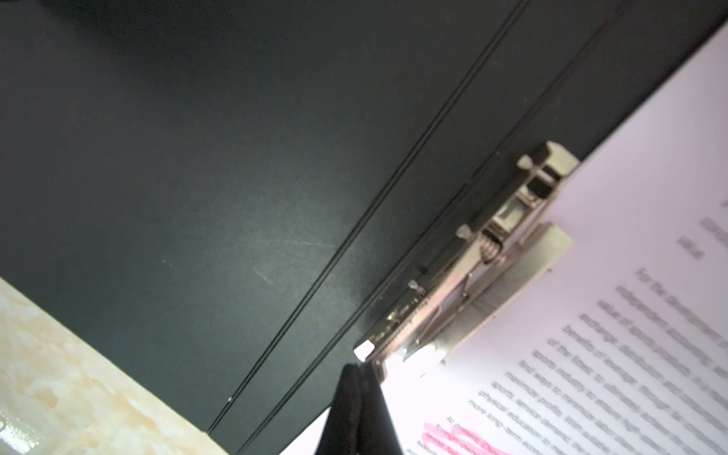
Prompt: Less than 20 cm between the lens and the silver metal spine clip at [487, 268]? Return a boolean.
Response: True

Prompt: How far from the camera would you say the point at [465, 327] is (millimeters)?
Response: 94

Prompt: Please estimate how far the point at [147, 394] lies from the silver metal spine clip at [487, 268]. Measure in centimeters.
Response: 19.3

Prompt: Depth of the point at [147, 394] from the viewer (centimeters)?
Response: 15.2

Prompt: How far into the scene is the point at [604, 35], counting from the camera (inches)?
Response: 2.7

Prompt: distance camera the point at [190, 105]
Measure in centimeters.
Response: 9.2

